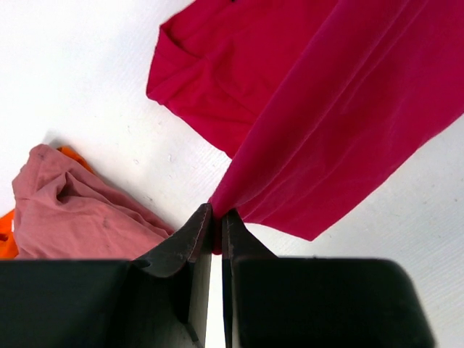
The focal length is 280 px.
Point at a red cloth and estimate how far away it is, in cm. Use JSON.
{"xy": [373, 87], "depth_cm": 21.0}
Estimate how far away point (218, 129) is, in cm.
28.6
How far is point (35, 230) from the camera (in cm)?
31.3
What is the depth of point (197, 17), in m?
0.26
